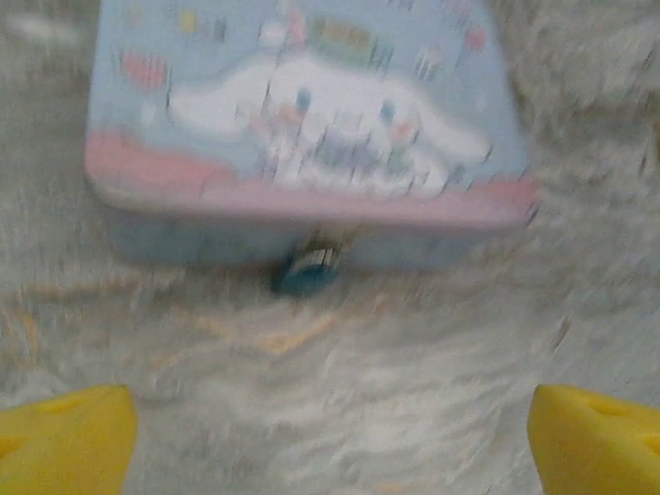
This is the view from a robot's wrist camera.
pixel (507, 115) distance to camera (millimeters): 208
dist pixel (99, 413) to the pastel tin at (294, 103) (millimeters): 125
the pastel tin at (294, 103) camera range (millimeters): 171
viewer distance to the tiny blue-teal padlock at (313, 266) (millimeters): 196
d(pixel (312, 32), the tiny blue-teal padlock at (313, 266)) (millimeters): 95
